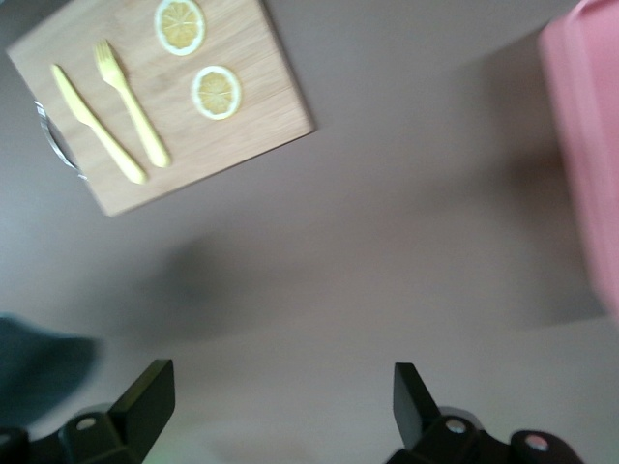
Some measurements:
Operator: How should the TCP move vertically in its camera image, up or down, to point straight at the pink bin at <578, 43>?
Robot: up
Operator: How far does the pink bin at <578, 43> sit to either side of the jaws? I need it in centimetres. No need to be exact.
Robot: right 26
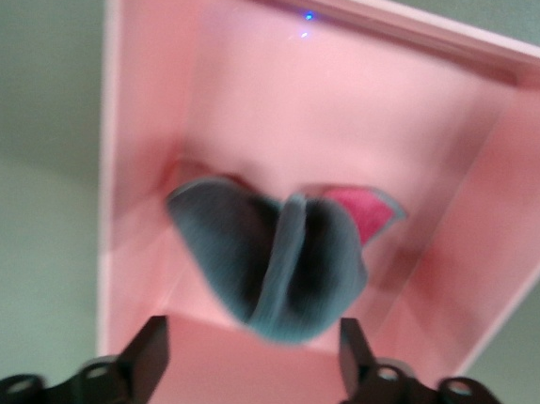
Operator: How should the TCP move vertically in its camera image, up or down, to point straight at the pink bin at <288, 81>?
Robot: up
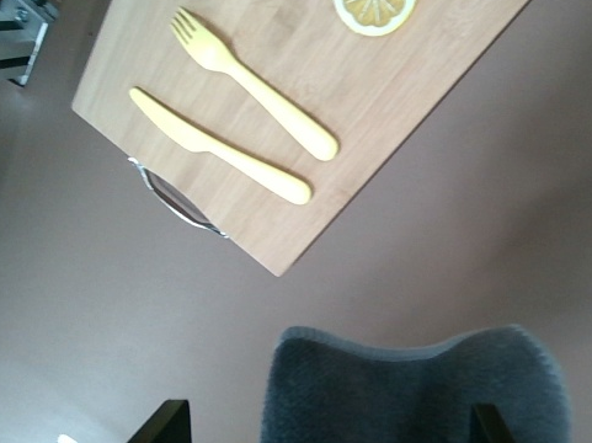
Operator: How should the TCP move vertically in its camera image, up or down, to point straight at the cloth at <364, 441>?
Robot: down
